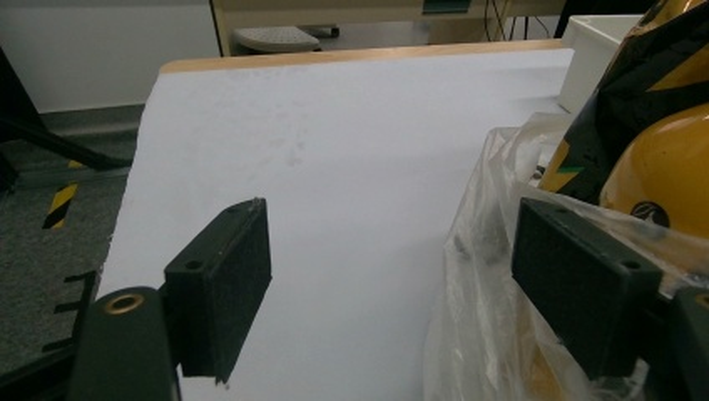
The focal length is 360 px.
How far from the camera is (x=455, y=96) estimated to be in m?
0.387

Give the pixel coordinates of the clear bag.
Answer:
[494, 276]

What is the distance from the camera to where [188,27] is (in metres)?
1.229

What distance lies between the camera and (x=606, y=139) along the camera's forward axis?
135 mm

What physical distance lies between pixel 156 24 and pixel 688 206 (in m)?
1.455

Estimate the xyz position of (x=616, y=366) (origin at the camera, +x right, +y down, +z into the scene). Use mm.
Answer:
(49, 31, 67)

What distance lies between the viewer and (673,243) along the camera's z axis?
78mm

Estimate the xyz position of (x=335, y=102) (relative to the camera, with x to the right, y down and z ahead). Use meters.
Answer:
(-0.020, -0.097, 0.361)

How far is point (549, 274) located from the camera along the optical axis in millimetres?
84

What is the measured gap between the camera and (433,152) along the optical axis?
0.310 m

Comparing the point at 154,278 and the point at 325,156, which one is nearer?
the point at 154,278

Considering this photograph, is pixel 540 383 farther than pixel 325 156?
No

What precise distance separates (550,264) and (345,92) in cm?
32.5

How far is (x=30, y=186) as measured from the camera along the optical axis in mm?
1130

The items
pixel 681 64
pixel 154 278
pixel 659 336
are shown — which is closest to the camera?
pixel 659 336

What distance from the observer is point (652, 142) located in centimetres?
10.3

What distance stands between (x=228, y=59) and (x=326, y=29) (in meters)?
1.876

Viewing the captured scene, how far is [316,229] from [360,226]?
2.9 centimetres
